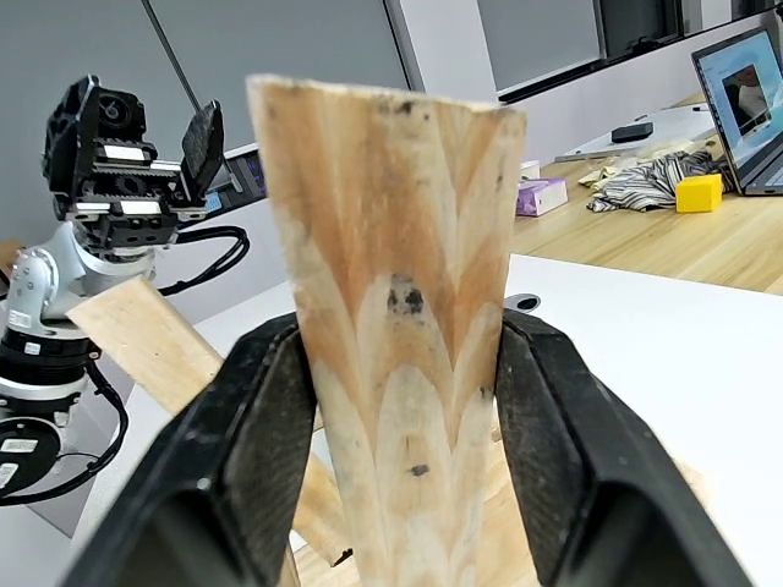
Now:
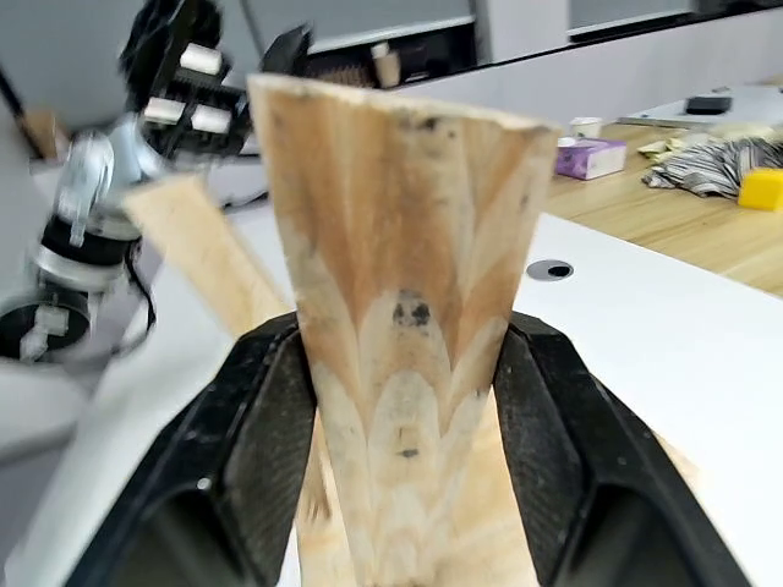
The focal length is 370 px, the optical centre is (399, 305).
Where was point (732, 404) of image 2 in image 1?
[718, 398]
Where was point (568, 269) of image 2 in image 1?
[535, 300]
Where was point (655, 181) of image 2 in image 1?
[598, 206]
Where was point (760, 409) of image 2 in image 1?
[745, 397]
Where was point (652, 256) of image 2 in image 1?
[610, 272]
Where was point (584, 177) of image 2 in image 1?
[534, 214]
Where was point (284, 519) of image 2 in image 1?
on the gripper
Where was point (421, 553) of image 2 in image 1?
out of view
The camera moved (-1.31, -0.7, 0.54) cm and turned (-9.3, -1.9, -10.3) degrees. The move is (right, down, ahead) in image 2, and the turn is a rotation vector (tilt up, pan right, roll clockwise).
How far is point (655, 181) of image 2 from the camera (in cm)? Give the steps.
Match in image 1: (598, 206)
Lens distortion: small
Corrected for the turn = (598, 206) rotated by (9.3, 1.9, 10.3) degrees = (646, 178)
Shift in x = 646 − 655 = -9 px, too small to triangulate
Depth by eye ≈ 65.6 cm
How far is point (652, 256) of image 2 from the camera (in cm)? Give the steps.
Match in image 1: (610, 272)
Lens distortion: small
Corrected for the turn = (610, 272) rotated by (9.3, 1.9, 10.3) degrees = (639, 251)
Shift in x = 639 − 652 = -13 px
Pixels from centre = 639 − 399 = 240 px
Depth = (focal length × move right − pixels from centre × move ahead) ÷ shift = (370 × (-1.31) − 240 × 0.54) ÷ (-13) = (-484.7 − 129.6) ÷ (-13) = -614.3 ÷ (-13) = 47.3 cm
